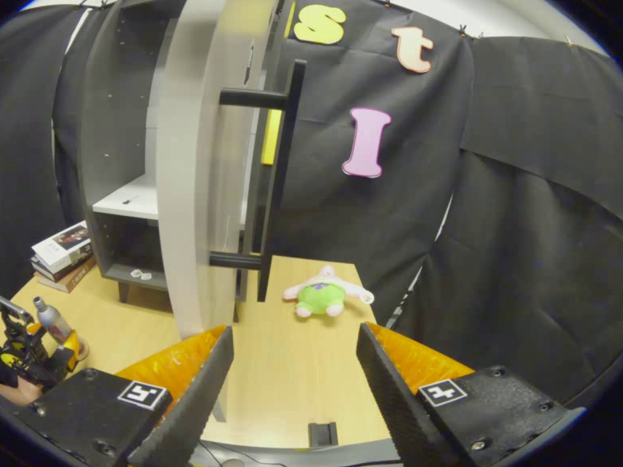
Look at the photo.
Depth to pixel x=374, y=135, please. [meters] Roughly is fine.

Maybe 0.88 meters.

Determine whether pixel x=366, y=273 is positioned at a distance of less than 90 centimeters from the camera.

no

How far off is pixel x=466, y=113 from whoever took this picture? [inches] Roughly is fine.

Pixel x=466, y=113 sits about 33 inches away.

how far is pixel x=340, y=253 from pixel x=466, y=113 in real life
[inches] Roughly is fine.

That's roughly 36 inches.

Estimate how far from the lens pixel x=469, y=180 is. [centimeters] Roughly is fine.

Close to 90 centimeters.

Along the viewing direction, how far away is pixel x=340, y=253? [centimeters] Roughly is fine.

It's 110 centimeters away.

